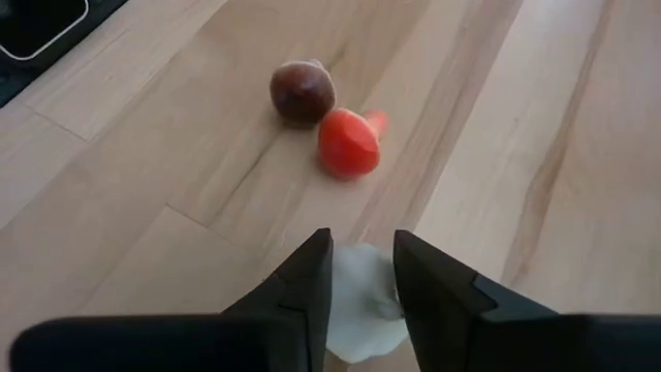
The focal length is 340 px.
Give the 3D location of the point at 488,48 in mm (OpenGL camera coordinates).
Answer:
(82, 74, -177)

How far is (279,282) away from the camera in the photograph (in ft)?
0.228

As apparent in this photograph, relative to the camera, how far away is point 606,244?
14.0 cm

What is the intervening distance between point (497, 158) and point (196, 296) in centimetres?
13.8

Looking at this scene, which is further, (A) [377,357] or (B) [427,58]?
(B) [427,58]

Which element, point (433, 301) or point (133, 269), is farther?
point (133, 269)

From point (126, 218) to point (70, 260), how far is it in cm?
2.3

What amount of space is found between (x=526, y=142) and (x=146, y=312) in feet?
0.572

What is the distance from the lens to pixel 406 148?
151 mm

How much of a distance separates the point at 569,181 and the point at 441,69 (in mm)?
79

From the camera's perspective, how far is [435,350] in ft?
0.245

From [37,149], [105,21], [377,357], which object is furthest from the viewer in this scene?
[105,21]

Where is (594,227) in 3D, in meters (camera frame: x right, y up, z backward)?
(0.112, -0.017, -0.143)

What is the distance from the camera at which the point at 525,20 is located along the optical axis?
0.187 meters

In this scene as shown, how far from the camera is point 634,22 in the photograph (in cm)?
19.2

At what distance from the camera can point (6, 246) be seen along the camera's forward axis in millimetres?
123

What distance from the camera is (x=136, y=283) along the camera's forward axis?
0.400 feet

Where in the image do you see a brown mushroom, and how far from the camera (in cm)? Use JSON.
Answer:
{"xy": [303, 92], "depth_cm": 13.2}
